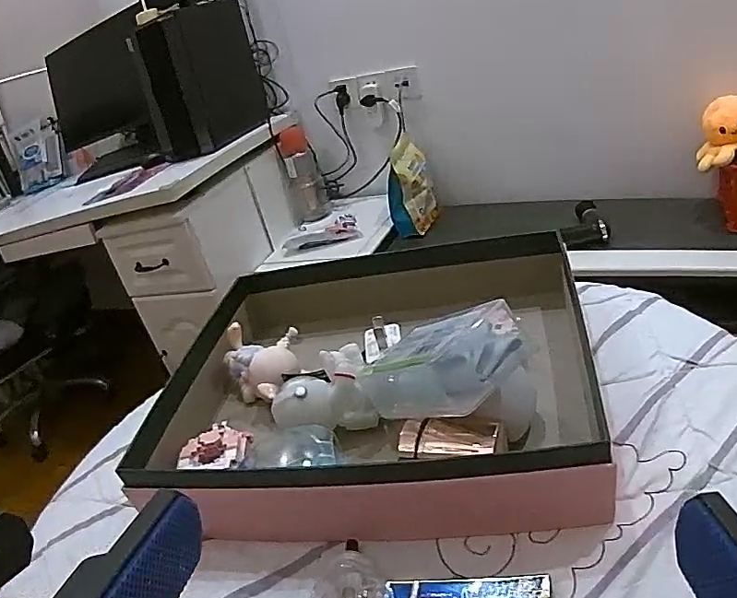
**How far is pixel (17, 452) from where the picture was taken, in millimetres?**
Roughly 1744 millimetres.

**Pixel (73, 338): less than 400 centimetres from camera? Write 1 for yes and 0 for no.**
1

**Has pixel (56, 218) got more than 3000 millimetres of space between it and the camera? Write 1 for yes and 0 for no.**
0

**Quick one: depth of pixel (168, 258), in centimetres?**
124 centimetres, roughly.

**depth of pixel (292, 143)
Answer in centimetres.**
145 centimetres, roughly.

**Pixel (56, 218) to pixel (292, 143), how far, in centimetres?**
Looks like 66 centimetres.

